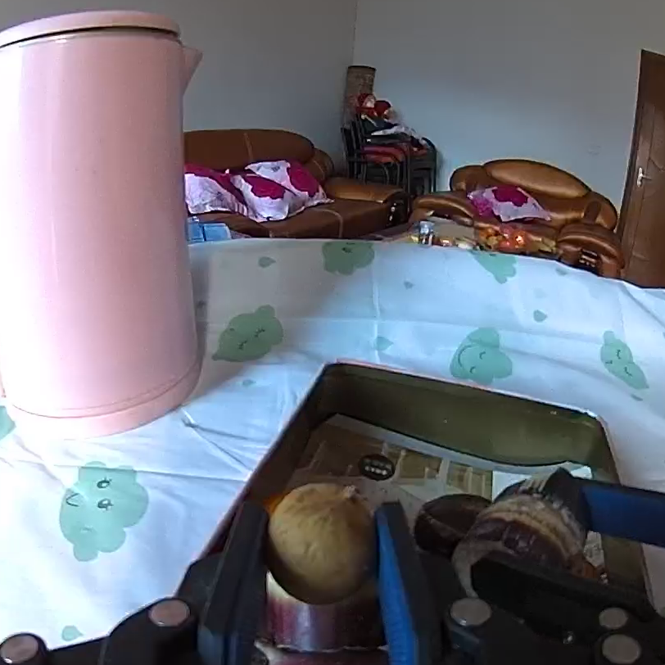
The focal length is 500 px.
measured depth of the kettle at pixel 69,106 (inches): 7
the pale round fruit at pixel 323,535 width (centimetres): 2
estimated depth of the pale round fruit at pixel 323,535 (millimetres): 103
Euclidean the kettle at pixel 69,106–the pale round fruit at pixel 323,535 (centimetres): 22
